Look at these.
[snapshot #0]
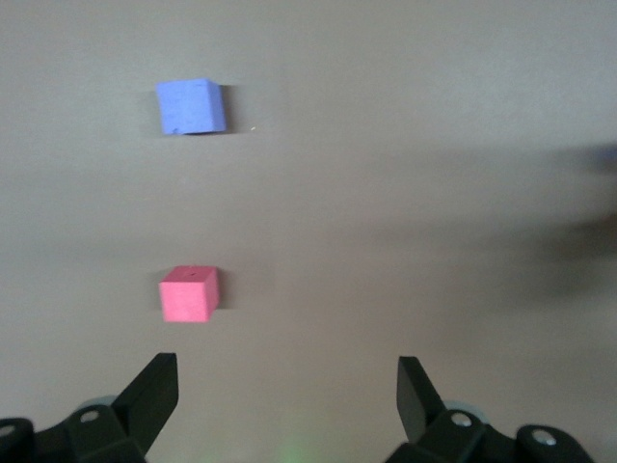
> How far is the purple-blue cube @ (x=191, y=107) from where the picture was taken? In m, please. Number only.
0.435
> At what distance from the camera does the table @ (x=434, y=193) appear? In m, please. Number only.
0.514
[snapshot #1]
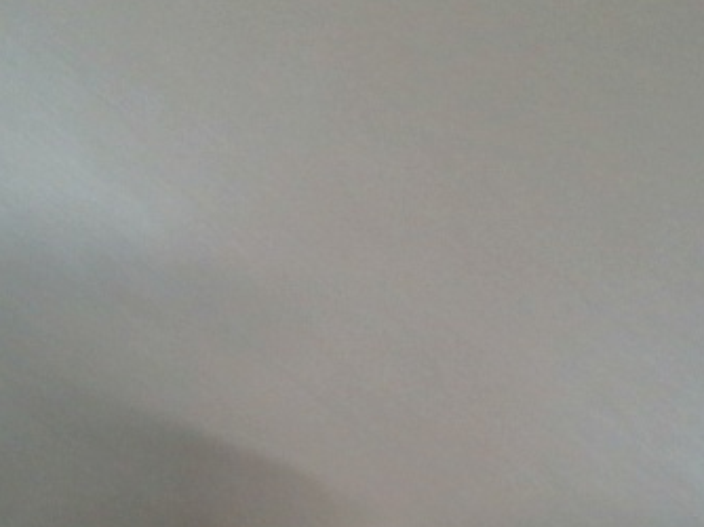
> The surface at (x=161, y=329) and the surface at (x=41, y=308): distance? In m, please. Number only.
0.041
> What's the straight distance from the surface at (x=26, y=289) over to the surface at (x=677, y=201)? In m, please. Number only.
0.210
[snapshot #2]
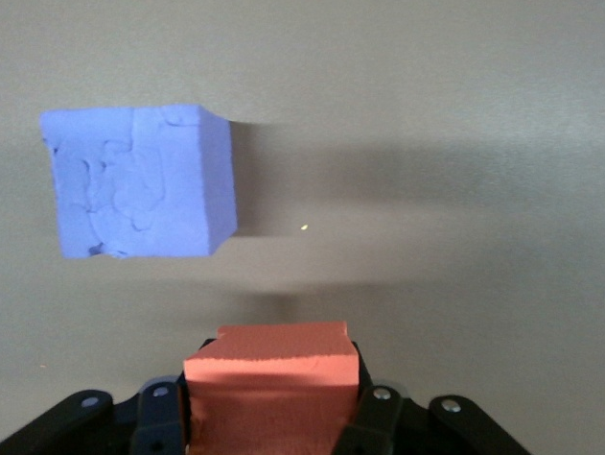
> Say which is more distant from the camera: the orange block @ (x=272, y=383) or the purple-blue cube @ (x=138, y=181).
purple-blue cube
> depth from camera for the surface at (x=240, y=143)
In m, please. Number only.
0.197
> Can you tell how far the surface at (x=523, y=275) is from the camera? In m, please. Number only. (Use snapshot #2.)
0.208
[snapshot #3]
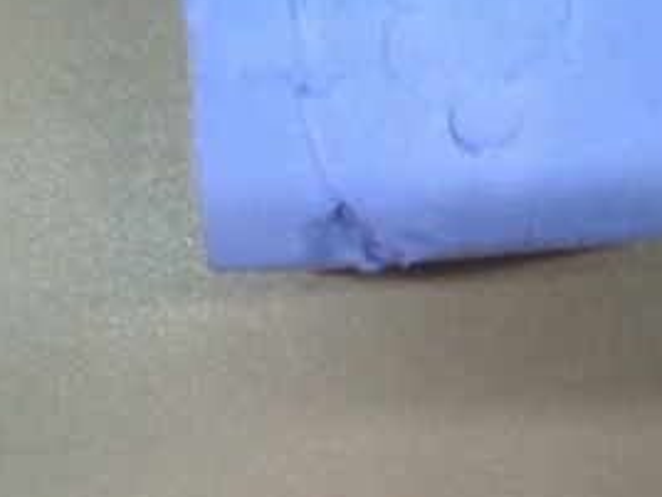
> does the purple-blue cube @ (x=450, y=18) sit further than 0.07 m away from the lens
Yep.
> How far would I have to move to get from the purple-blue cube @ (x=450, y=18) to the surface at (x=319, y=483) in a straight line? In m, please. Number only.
0.093
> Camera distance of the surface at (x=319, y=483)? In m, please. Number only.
0.172
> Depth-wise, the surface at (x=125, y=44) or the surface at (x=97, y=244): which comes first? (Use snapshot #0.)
surface at (x=125, y=44)
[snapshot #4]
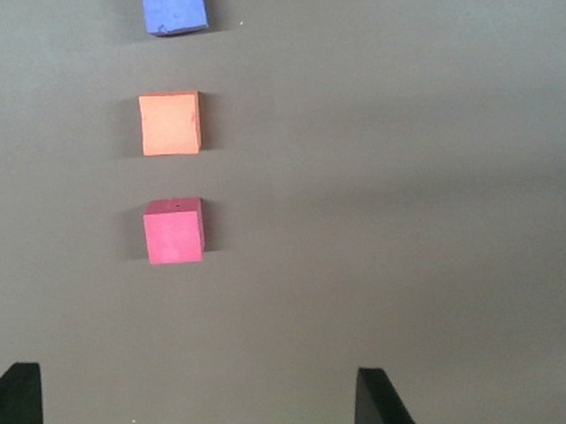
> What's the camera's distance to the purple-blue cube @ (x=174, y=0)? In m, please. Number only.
0.521
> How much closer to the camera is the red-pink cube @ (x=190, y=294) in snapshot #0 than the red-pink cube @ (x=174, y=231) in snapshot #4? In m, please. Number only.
0.085
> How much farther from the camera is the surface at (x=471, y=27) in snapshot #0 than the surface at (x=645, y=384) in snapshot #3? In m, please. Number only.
0.292
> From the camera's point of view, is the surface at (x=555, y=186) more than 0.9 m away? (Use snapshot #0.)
Nope.
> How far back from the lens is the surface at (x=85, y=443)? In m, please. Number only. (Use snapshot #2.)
0.100
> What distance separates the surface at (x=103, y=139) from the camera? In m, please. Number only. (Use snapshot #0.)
0.504
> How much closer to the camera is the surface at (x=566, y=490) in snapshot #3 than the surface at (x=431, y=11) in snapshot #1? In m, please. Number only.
0.105
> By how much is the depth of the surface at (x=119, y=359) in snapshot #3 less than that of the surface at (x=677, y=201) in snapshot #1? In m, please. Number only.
0.077
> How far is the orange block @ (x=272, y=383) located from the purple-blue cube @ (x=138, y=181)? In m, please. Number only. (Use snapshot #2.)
0.090
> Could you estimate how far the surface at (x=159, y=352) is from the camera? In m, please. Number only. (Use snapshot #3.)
0.178
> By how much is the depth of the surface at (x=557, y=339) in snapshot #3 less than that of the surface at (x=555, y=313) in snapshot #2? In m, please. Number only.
0.046
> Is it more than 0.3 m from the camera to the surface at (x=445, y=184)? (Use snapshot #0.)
Yep.
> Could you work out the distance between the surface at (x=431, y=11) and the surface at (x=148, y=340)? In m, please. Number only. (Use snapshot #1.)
0.139
